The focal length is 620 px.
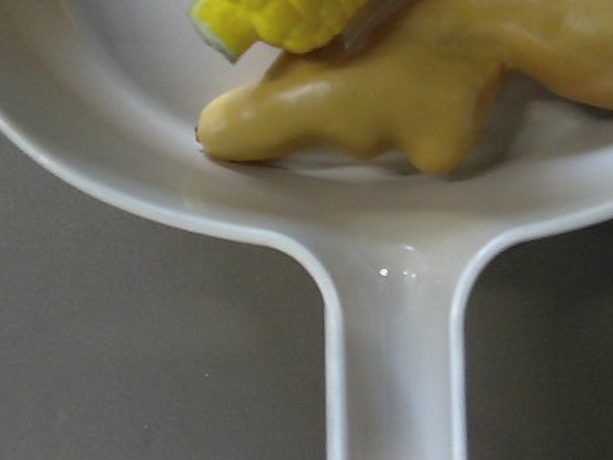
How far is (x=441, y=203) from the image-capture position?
168 mm

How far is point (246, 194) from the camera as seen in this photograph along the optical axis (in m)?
0.17

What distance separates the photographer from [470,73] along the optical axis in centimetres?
16.0

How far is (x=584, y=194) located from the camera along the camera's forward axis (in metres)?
0.14

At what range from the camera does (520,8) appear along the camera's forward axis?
0.15 meters

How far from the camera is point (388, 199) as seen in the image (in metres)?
0.17

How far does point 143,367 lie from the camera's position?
8.91 inches

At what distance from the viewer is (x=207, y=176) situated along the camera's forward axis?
0.567 ft

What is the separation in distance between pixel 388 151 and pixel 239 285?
0.08 m

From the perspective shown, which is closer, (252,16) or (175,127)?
(252,16)

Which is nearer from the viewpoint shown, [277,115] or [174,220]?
[174,220]

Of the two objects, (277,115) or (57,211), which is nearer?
(277,115)

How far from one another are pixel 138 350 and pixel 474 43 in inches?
6.04

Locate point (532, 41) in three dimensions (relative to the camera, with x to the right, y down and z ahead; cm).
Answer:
(5.9, -4.9, 15.6)

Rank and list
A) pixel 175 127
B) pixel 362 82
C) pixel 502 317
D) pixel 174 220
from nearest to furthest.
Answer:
pixel 174 220 → pixel 362 82 → pixel 175 127 → pixel 502 317

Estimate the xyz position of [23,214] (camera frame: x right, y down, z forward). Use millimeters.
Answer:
(-96, -6, 217)

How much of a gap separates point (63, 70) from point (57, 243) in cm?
6.9

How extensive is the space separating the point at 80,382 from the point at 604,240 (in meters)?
0.19

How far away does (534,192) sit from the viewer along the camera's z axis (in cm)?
15.8

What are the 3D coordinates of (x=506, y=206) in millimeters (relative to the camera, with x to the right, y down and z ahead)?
(51, -6, 155)

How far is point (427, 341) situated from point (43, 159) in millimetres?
93

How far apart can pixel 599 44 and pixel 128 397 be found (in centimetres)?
19.2

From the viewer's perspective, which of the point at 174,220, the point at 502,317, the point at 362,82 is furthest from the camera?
the point at 502,317
